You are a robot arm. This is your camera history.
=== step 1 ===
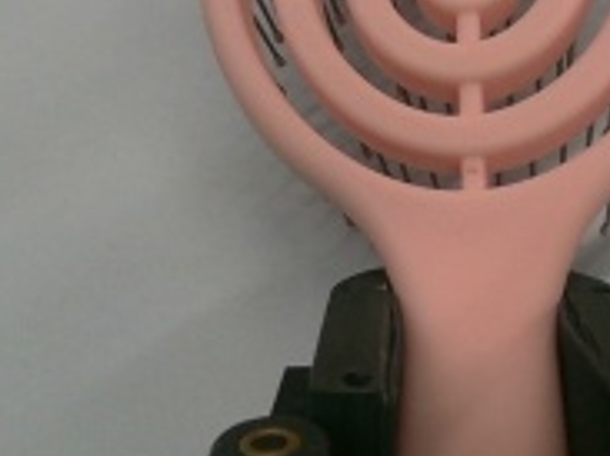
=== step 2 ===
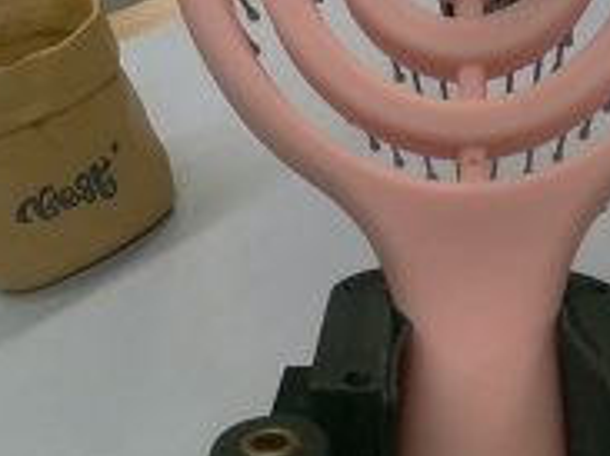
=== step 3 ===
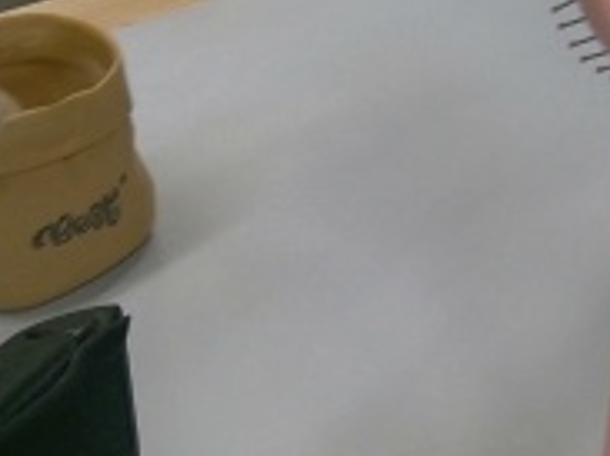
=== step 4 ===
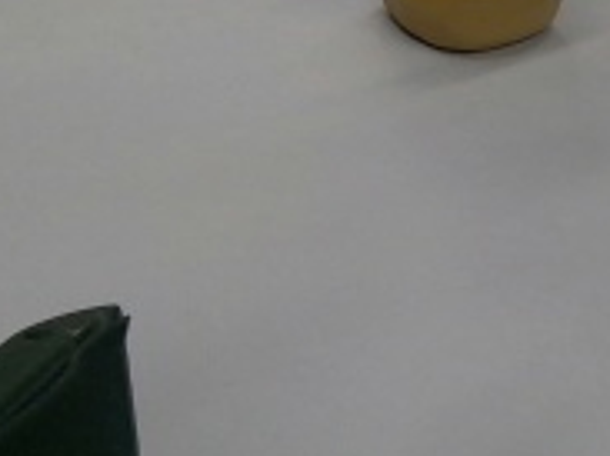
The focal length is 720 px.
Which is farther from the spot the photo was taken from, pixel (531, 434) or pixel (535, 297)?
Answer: pixel (535, 297)
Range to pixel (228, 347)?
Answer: 18.8 centimetres
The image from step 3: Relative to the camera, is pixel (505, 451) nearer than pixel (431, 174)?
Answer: yep
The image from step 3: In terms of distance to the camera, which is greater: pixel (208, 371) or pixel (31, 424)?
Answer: pixel (208, 371)
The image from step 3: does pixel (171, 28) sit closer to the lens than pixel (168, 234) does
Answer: nope
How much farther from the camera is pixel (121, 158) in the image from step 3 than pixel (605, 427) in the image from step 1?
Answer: 20.1 centimetres
